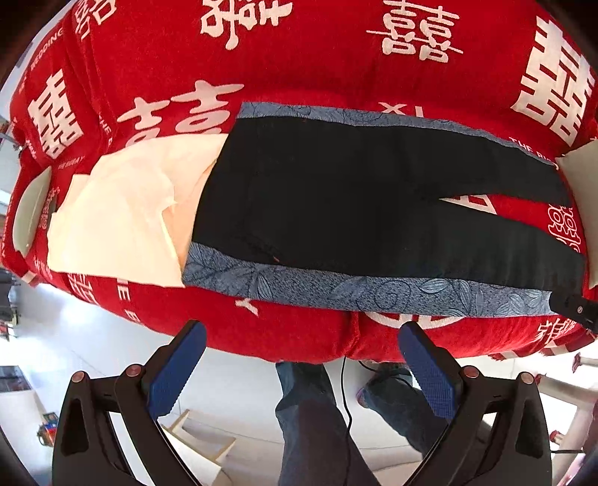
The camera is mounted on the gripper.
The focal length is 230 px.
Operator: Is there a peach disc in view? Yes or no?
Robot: no
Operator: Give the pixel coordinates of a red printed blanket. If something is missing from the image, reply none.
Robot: column 318, row 67
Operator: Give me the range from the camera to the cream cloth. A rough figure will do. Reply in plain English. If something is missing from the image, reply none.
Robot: The camera is 0.33 m from the cream cloth.
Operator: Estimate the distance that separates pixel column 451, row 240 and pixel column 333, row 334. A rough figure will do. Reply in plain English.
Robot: Roughly 0.21 m.
